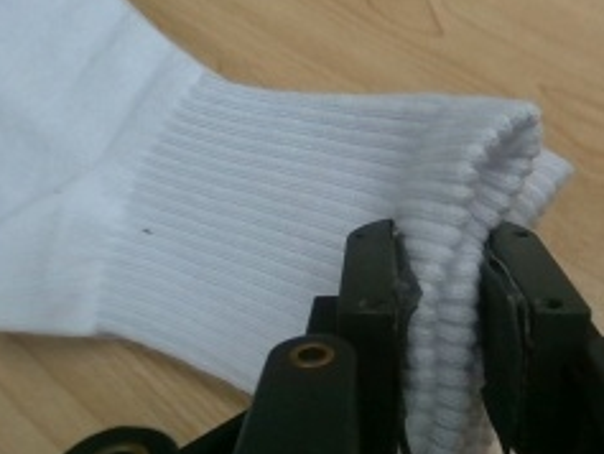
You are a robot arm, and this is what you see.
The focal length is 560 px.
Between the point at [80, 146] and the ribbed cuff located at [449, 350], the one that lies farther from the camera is the point at [80, 146].
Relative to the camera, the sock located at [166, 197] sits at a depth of 16.7 centimetres.
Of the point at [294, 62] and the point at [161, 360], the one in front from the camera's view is the point at [161, 360].
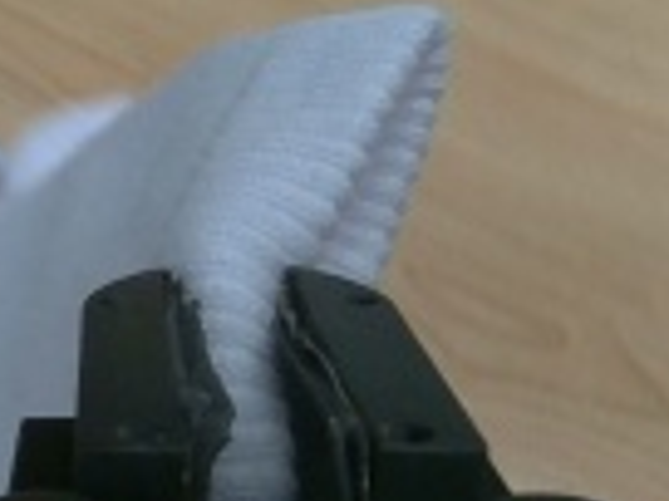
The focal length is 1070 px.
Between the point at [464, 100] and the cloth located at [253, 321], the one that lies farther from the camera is the point at [464, 100].
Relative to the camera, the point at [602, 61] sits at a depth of 27.2 centimetres.
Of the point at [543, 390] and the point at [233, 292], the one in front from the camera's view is the point at [233, 292].
